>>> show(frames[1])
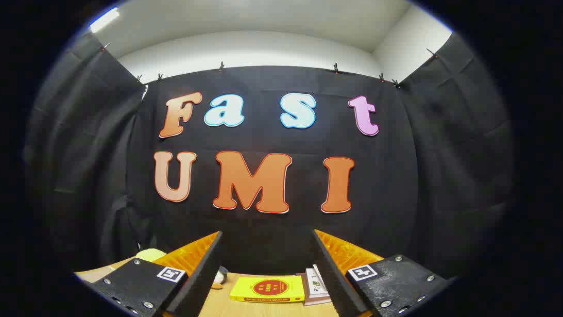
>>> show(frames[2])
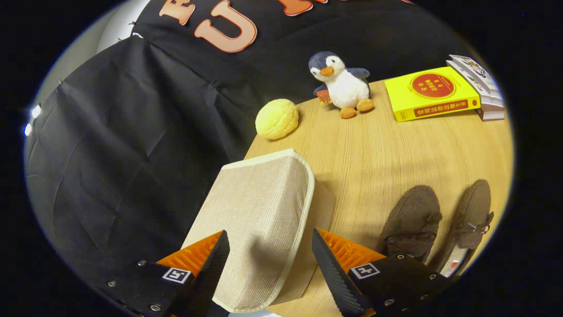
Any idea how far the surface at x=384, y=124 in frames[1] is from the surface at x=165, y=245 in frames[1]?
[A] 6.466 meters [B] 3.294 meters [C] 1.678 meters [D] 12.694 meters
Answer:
[C] 1.678 meters
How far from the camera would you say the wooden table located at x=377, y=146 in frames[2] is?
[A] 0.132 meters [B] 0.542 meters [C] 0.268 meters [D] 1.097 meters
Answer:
[C] 0.268 meters
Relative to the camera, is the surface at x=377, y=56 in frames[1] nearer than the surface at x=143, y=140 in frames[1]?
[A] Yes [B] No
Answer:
[B] No
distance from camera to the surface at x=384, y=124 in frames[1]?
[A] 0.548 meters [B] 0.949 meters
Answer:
[B] 0.949 meters
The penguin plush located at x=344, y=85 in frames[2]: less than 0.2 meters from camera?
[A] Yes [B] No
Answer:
[B] No
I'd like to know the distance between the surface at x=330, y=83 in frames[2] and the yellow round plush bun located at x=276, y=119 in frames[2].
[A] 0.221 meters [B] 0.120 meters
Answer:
[A] 0.221 meters
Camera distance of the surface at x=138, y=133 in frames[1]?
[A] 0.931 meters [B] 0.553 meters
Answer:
[A] 0.931 meters
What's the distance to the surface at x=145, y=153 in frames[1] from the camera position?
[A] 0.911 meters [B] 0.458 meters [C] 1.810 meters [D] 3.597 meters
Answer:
[A] 0.911 meters
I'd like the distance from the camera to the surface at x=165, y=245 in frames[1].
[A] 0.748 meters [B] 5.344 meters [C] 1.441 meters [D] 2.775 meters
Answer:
[A] 0.748 meters
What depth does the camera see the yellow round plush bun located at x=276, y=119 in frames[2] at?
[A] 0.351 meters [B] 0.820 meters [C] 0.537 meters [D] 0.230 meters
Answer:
[C] 0.537 meters
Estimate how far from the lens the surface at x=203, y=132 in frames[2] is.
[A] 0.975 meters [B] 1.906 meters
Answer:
[A] 0.975 meters
